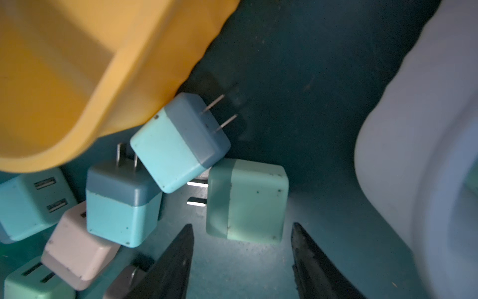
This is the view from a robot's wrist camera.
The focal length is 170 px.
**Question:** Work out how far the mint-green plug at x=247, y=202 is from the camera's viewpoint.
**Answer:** approx. 9.4cm

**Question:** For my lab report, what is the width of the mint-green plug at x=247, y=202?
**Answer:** approx. 4.5cm

